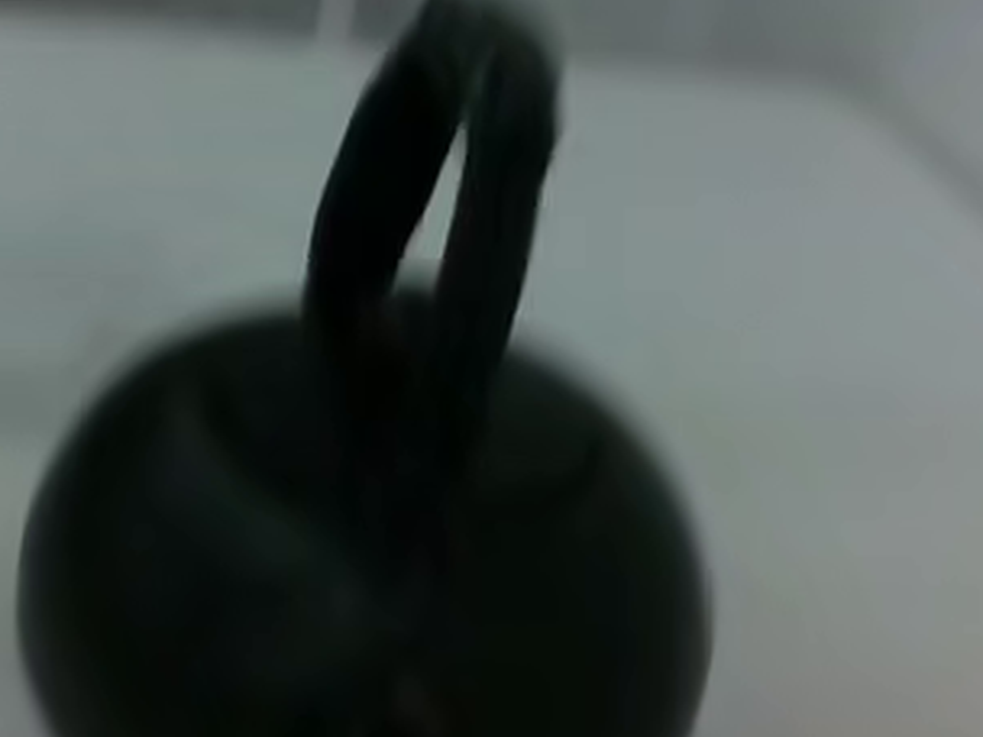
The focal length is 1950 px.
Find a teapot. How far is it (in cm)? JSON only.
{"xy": [367, 638], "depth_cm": 31.1}
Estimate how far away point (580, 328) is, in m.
0.575
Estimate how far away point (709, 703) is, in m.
0.427
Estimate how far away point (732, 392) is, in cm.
55.3
